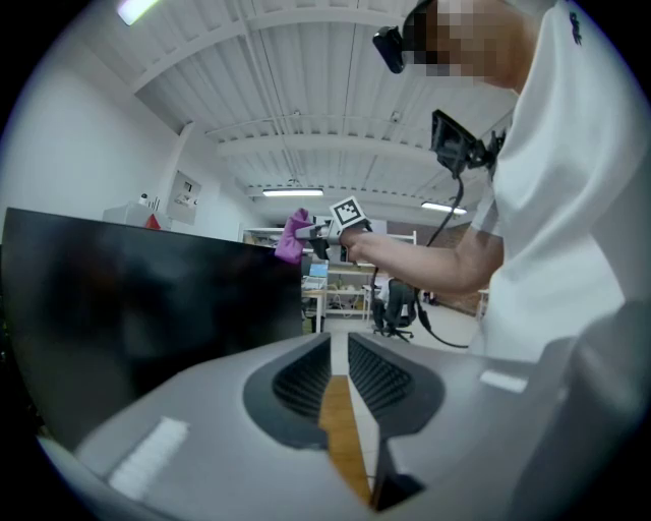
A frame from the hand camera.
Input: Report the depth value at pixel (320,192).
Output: 247.3 centimetres
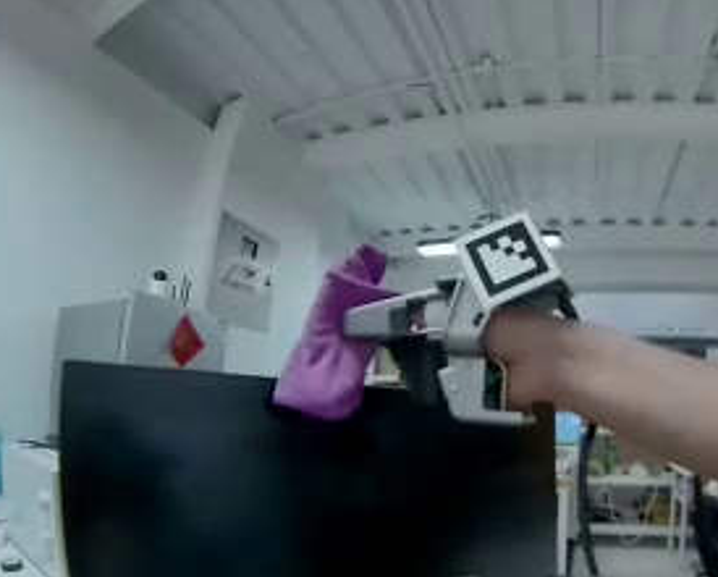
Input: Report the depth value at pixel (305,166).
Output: 272.8 centimetres
